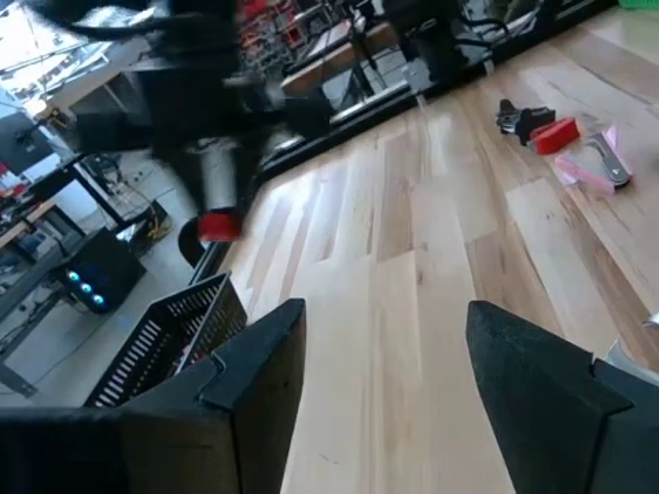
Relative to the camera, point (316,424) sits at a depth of 12 inches.
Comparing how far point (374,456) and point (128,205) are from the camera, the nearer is point (374,456).
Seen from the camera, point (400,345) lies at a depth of 12 inches.
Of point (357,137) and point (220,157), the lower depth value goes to point (220,157).
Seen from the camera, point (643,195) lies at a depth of 12 inches.
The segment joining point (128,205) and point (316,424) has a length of 185 inches.
